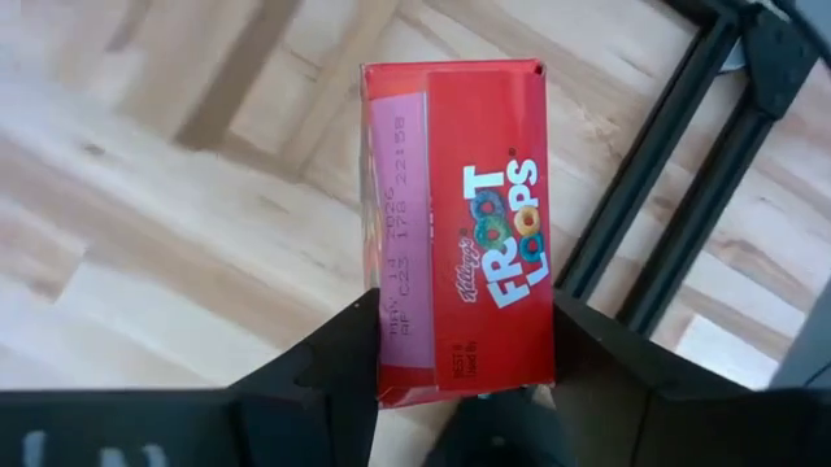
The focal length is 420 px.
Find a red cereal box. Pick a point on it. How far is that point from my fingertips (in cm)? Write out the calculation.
Where the fingertips would meet: pixel (460, 308), depth ≈ 10.9 cm
Red cereal box: pixel (455, 160), depth ≈ 8.3 cm
Ahead = object depth - fingertip depth = 8.3 - 10.9 = -2.6 cm
Right of the fingertips ≈ -0.4 cm
Down from the fingertips ≈ -3.3 cm
Distance = sqrt(ahead^2 + right^2 + down^2) = sqrt((-2.6)^2 + (-0.4)^2 + (-3.3)^2) = 4.2 cm
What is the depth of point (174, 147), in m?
0.248
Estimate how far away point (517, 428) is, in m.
0.282
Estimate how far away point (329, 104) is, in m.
0.263
